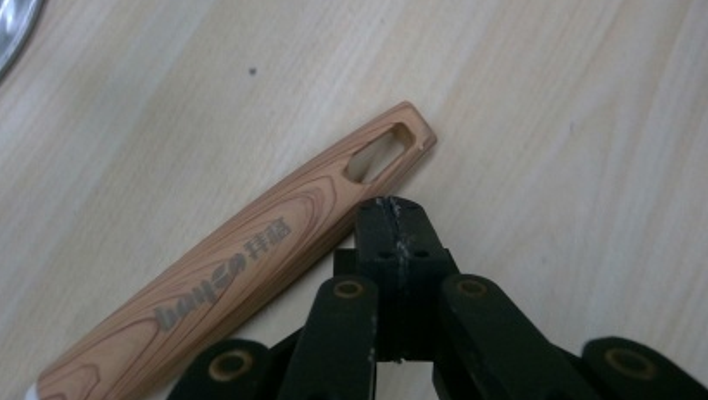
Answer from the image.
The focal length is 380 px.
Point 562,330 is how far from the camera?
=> ~0.113 meters.
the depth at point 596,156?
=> ~0.120 meters.
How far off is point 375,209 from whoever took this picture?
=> ~0.095 meters.
